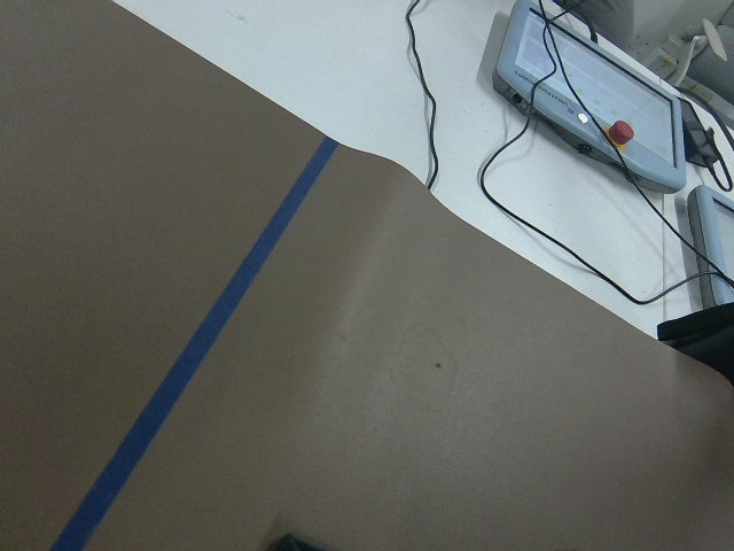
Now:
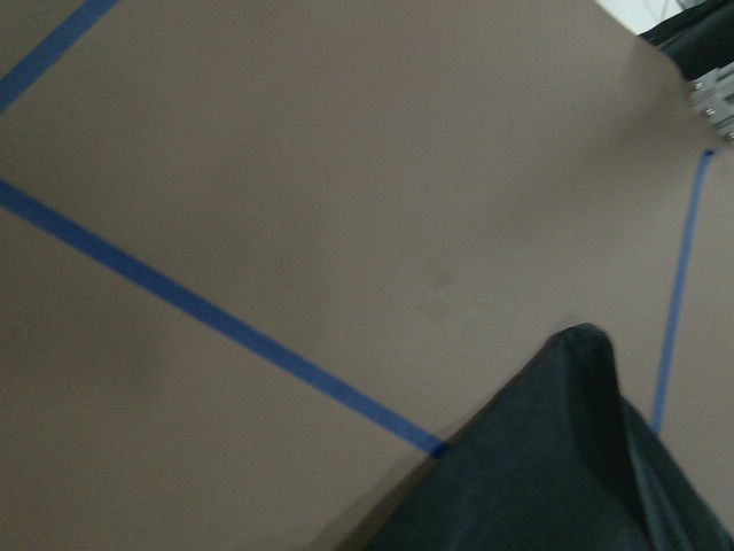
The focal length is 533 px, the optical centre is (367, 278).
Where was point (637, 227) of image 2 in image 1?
out of view
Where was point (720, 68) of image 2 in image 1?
out of view
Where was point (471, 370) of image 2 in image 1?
out of view
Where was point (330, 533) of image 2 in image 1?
out of view
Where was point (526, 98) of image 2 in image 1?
[576, 506]
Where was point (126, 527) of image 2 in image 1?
out of view
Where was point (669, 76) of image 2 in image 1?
[712, 393]
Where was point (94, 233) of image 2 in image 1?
out of view
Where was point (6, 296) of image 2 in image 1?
out of view
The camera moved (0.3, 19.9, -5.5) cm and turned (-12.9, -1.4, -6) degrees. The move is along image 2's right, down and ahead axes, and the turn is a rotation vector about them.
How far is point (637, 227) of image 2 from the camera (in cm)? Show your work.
Same point in image 1: out of view, so can't triangulate
Estimated depth ~ 39.1 cm
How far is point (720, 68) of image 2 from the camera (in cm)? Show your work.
Same point in image 1: out of view, so can't triangulate
Estimated depth ~ 45.0 cm
